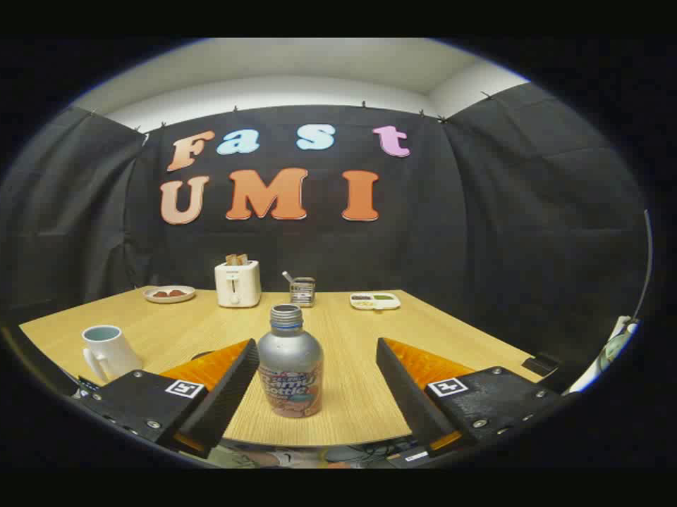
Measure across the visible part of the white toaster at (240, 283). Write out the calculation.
True size ≈ 12.7 cm
Endpoints: (216, 286), (260, 282)
Size in pixels = √((260 - 216)² + (286 - 282)²) = 44 px
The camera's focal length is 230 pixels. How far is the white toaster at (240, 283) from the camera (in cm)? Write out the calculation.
Distance from the camera = focal length · true size / size in pixels = 230 · 12.7 / 44 = 66.4 cm
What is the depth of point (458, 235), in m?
0.826
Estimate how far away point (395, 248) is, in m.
0.862
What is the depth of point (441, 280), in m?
0.857
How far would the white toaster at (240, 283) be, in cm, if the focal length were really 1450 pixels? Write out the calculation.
Distance from the camera = focal length · true size / size in pixels = 1450 · 12.7 / 44 = 418.5 cm
